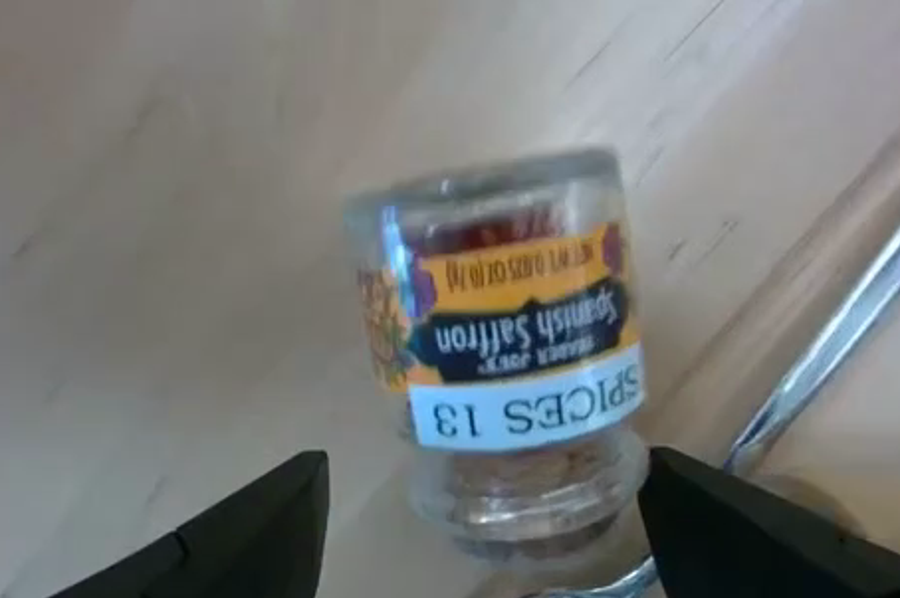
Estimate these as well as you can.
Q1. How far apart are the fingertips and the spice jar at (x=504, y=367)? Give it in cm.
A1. The spice jar at (x=504, y=367) is 3.0 cm away.

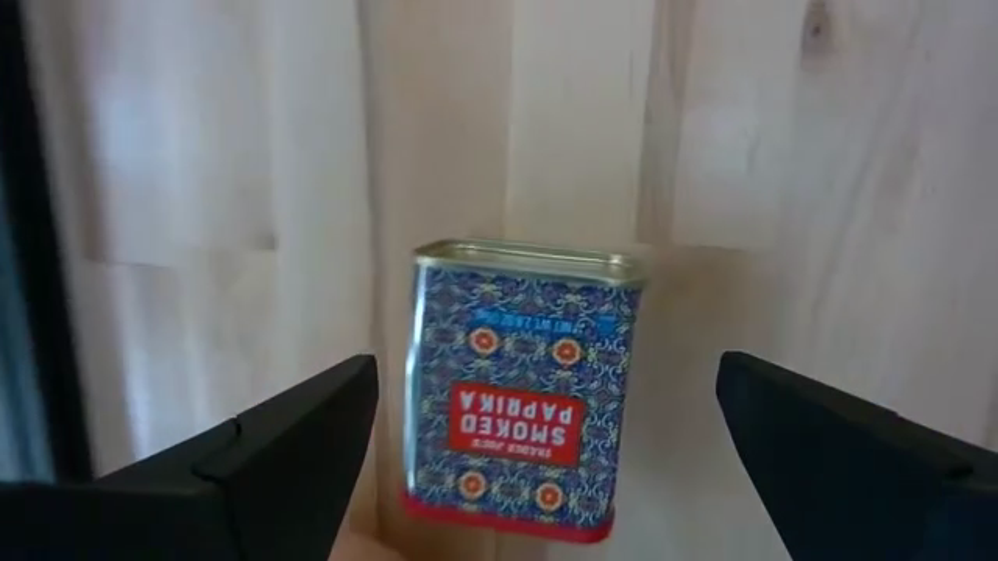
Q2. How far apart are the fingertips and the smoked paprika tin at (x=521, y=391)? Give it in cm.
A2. The smoked paprika tin at (x=521, y=391) is 3.0 cm away.

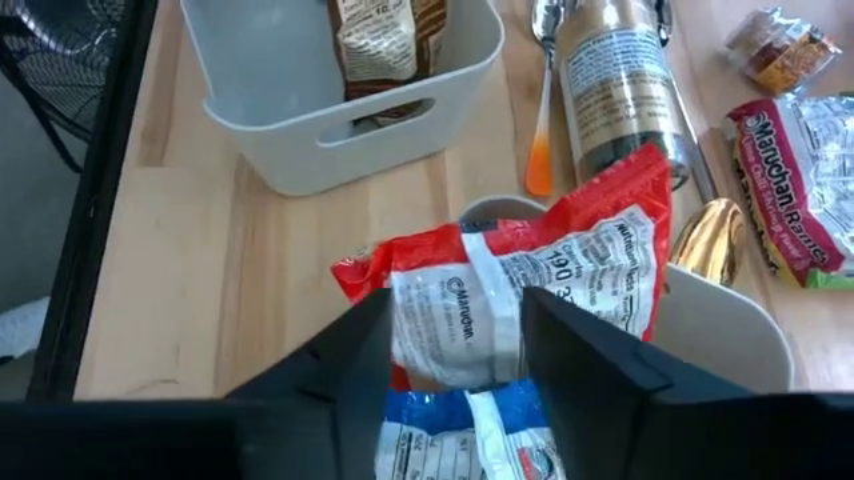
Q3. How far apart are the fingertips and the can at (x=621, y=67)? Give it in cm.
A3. The can at (x=621, y=67) is 19.3 cm away.

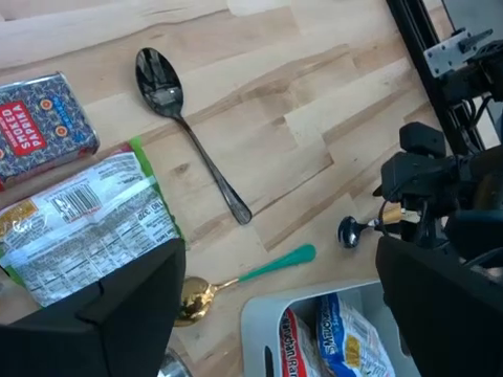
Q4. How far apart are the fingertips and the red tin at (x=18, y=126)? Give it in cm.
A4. The red tin at (x=18, y=126) is 23.4 cm away.

